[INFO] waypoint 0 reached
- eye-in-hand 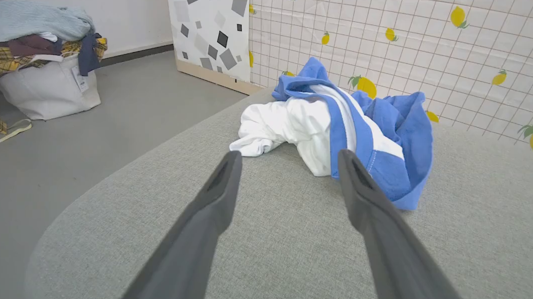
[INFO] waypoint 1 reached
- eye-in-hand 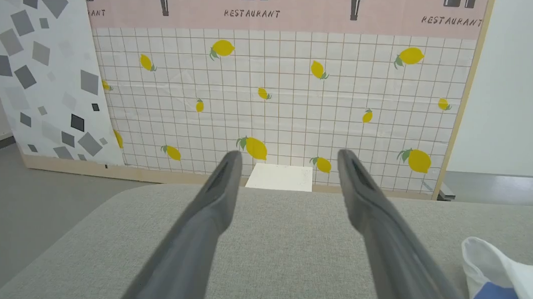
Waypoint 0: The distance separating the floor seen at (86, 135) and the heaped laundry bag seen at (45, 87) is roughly 27 cm.
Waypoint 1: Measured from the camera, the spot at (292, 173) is 89 cm away.
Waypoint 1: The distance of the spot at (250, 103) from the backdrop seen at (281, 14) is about 30 cm.
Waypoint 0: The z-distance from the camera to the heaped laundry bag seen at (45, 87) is 104 cm.
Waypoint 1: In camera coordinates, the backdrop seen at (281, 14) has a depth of 73 cm.
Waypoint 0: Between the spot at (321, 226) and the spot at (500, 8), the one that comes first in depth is the spot at (321, 226).
